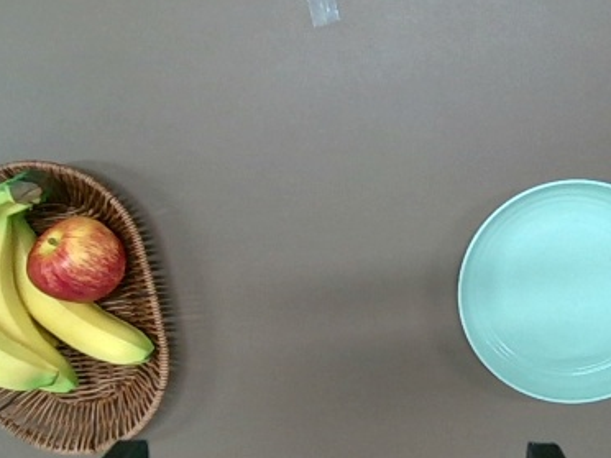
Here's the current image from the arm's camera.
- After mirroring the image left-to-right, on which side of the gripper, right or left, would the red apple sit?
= right
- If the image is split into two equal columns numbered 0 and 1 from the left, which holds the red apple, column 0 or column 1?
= column 0
